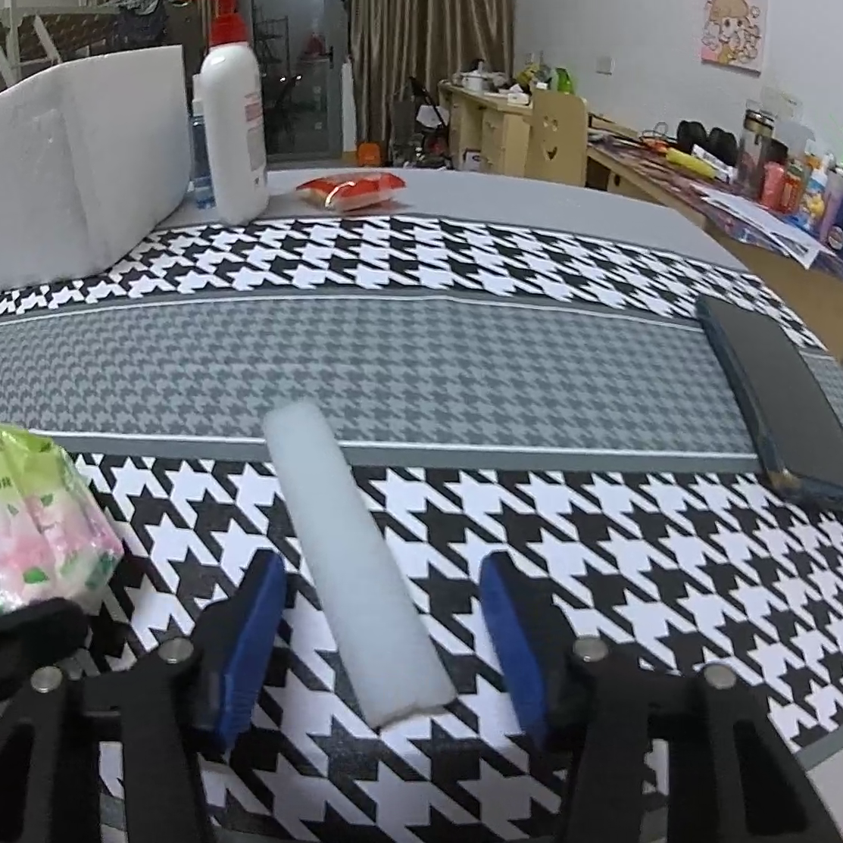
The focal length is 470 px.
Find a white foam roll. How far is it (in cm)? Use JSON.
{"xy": [386, 651], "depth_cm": 10.4}
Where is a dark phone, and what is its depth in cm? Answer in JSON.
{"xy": [748, 357], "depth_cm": 19.0}
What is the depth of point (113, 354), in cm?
20.4
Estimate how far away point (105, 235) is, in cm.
26.4
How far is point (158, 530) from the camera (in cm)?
13.7
